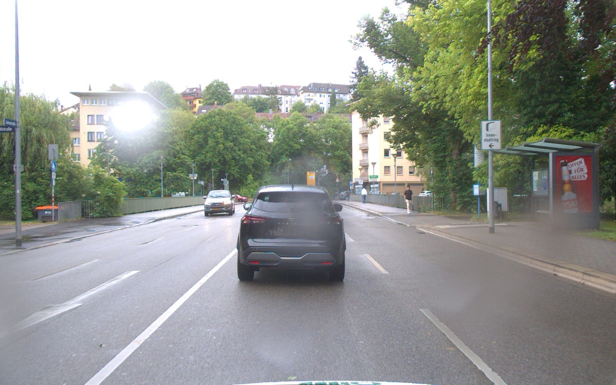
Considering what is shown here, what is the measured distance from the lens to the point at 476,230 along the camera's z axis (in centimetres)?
1683

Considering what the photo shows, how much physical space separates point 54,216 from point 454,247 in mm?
20691

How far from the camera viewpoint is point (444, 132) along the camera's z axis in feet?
101

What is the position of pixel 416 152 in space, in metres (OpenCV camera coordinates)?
(7.72, -2.59, 38.61)

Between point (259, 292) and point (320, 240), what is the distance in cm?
119

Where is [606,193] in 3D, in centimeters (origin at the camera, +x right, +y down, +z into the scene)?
(1076, 13, 1897)

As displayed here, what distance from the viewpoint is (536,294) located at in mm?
7803

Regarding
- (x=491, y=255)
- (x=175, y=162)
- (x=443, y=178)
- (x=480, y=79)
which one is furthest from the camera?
(x=175, y=162)

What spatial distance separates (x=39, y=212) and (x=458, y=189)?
23836 mm

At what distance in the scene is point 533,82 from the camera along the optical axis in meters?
22.5

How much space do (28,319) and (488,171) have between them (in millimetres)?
20453

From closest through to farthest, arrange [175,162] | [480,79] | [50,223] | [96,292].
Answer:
[96,292], [480,79], [50,223], [175,162]

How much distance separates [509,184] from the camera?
24775mm

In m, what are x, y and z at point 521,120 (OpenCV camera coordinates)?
(9.07, -2.84, 22.50)

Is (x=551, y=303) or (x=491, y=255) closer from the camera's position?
(x=551, y=303)

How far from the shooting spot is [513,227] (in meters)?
17.8

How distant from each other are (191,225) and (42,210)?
8.18m

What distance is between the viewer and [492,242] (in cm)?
1378

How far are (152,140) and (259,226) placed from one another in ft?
240

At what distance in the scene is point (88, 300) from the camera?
7509 millimetres

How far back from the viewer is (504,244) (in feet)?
43.3

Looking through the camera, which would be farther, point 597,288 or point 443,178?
point 443,178

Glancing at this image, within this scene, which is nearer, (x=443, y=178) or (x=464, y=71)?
(x=464, y=71)
